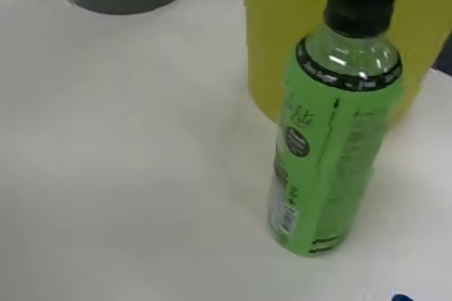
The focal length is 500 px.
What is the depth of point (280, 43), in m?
0.385
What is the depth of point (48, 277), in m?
0.358
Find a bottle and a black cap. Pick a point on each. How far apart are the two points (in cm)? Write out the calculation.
Bottle: at (340, 93), depth: about 24.6 cm
Black cap: at (360, 0), depth: about 22.2 cm
Difference in the image plane: about 3.9 cm
Depth difference = 24.6 - 22.2 = 2.4 cm
Straight-line distance = sqrt(difference in the image plane^2 + depth difference^2) = sqrt(3.9^2 + 2.4^2) = 4.6 cm
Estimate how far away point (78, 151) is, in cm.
43.9
